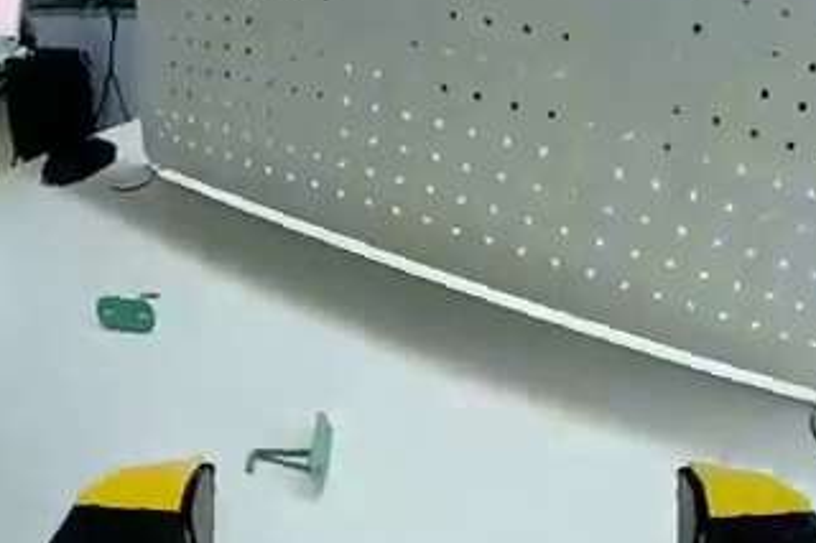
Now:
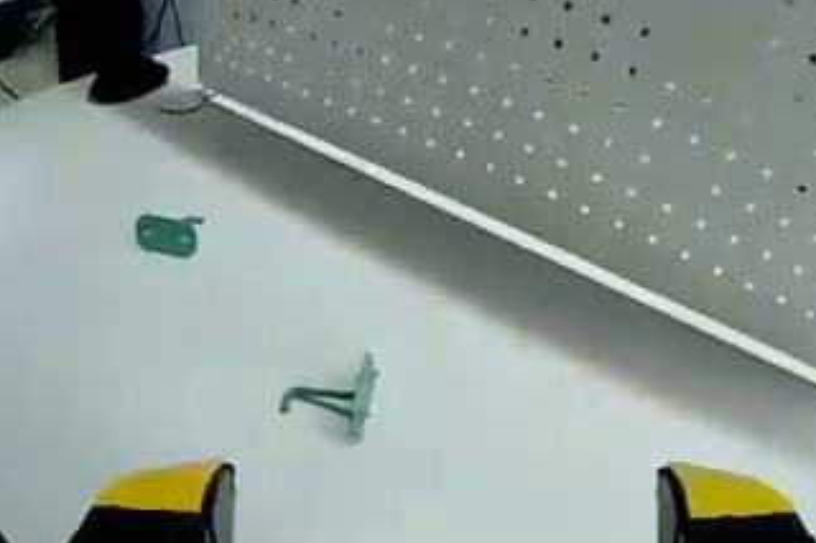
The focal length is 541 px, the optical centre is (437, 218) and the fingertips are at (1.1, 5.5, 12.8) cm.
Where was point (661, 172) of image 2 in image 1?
[590, 207]
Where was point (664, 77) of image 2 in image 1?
[582, 116]
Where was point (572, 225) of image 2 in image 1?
[509, 267]
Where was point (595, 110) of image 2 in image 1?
[519, 156]
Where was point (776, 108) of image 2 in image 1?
[696, 132]
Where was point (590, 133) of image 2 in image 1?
[517, 179]
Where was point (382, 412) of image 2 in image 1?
[341, 467]
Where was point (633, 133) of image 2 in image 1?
[559, 174]
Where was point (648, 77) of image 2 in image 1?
[567, 118]
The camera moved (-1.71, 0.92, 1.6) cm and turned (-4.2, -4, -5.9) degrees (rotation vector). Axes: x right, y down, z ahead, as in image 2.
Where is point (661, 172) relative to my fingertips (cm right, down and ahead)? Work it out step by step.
In image 1: (590, 207)
Lens distortion: too large to triangulate
Depth by eye ≈ 32.8 cm
Right of the camera ≈ 14.5 cm
Down from the camera ≈ -3.0 cm
Offset = (right, down, depth) - fingertips = (14.5, -3.0, 32.8) - (1.1, 5.5, 12.8) = (13.4, -8.5, 20.0) cm
Would the fingertips close on that exact spot? no
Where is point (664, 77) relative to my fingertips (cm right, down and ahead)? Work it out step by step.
In image 1: (582, 116)
Lens distortion: too large to triangulate
Depth by eye ≈ 30.3 cm
Right of the camera ≈ 13.9 cm
Down from the camera ≈ -8.6 cm
Offset = (right, down, depth) - fingertips = (13.9, -8.6, 30.3) - (1.1, 5.5, 12.8) = (12.8, -14.1, 17.5) cm
Would the fingertips close on that exact spot? no
